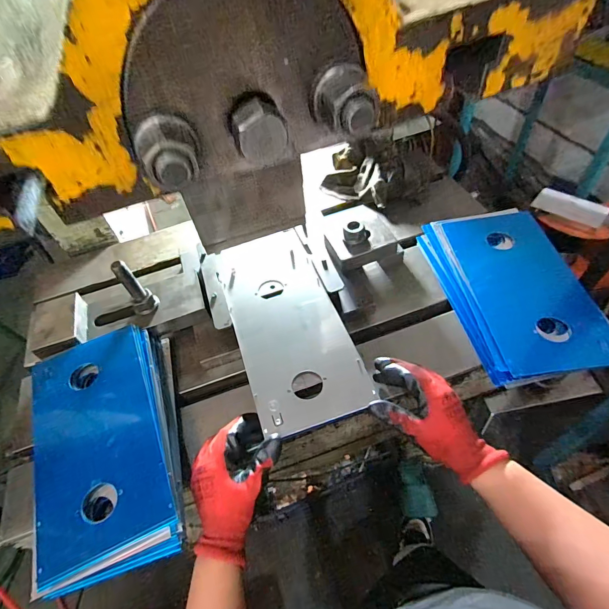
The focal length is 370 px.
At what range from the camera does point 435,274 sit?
615 millimetres

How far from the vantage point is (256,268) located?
60.1cm

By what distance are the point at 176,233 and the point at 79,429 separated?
447 mm

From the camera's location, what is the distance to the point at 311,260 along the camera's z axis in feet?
1.96

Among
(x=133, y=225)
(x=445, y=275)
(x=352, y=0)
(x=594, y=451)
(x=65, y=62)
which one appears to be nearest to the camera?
(x=65, y=62)

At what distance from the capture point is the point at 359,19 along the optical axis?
0.22 metres

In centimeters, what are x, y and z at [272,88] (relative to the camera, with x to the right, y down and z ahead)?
(-2.0, -12.7, 22.6)

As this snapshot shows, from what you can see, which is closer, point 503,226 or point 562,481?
point 503,226

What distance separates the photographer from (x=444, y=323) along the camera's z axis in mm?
568

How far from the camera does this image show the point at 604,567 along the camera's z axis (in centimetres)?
34.1

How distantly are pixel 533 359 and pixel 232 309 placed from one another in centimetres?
41.0

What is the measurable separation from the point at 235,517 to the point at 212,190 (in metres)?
0.38

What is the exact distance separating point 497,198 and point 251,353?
225.2 centimetres

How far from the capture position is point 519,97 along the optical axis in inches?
80.13

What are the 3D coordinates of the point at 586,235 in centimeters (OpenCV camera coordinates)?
(52.0, -12.4, 71.6)

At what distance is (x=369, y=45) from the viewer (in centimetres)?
22.7

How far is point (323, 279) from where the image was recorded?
0.57 metres

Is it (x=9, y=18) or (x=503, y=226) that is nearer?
(x=9, y=18)

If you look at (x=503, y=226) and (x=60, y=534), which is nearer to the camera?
(x=60, y=534)

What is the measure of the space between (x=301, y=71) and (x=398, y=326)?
1.370 ft

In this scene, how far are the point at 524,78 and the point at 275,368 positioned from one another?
1.225ft

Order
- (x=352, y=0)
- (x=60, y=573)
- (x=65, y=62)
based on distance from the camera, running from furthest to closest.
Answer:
(x=60, y=573) > (x=352, y=0) > (x=65, y=62)

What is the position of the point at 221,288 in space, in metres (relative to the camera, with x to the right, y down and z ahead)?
(-0.130, -0.024, 0.575)
